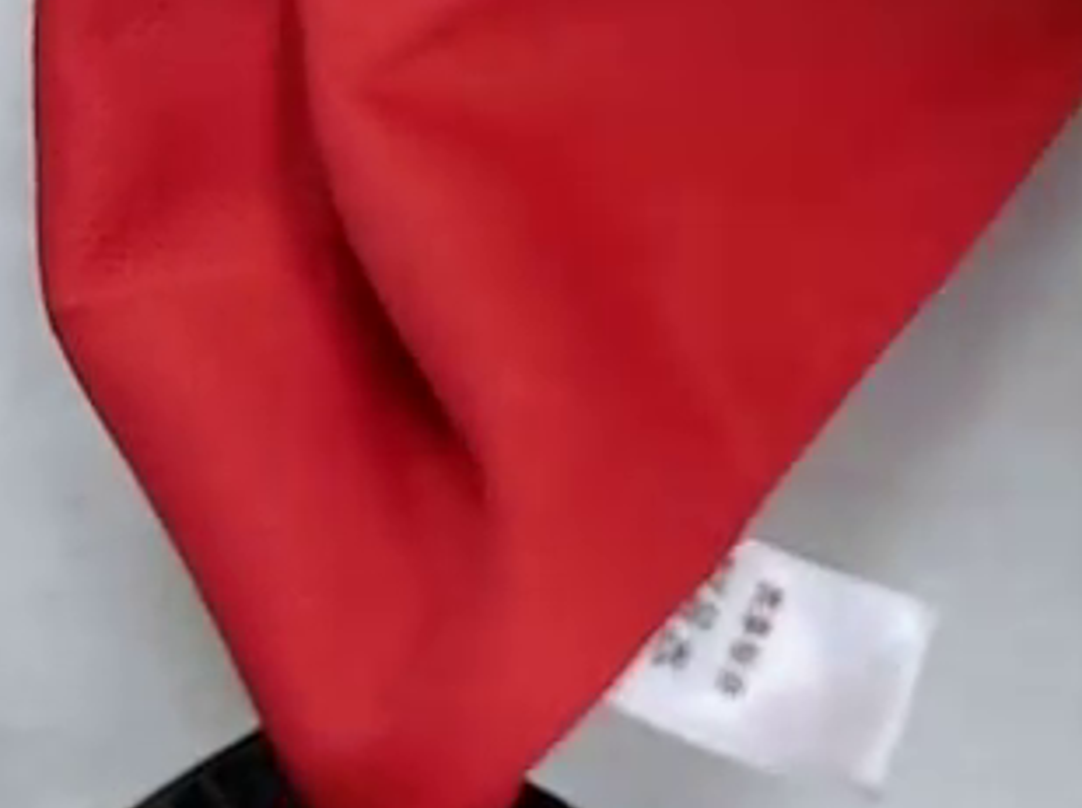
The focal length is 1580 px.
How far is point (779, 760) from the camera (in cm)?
15.1
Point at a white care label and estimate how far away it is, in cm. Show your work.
Position in the image: (779, 666)
Endpoints: (737, 764), (810, 560)
Apparent size = √((810 − 737)² + (764 − 560)²) = 217 px
Real size ≈ 2.1 cm
Depth = focal length × real size / apparent size = 1580 × 2.1 / 217 = 15.3 cm
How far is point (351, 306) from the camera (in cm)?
13.9
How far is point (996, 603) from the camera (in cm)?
14.8
